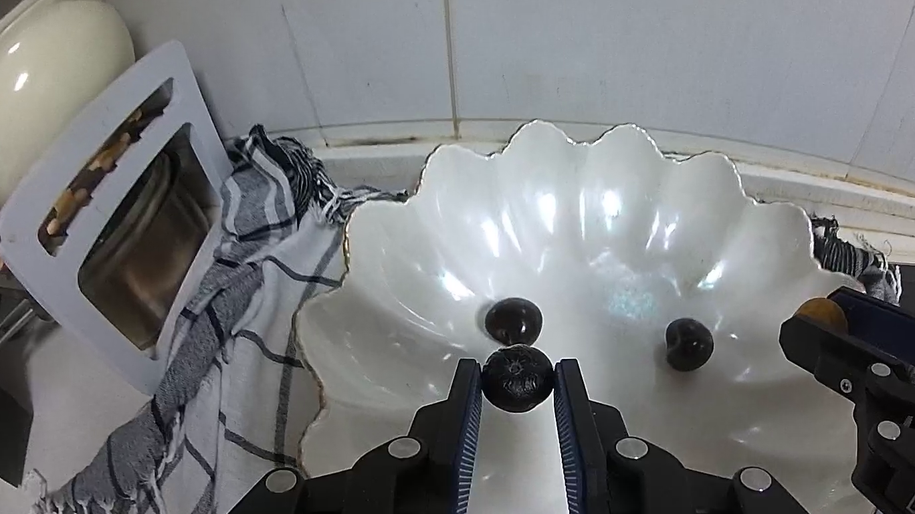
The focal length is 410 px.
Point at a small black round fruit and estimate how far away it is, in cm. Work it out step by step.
Pixel: (516, 374)
Opposite edges: (517, 345), (517, 412)
Apparent span = 412 - 345 = 67 px
True span ~ 2.1 cm
Depth = focal length * true span / apparent span = 410 * 2.1 / 67 = 12.9 cm
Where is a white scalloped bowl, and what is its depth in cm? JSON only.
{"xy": [620, 238], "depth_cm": 26.0}
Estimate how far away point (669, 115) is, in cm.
26.2
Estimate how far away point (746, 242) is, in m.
0.236
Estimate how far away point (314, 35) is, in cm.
21.5
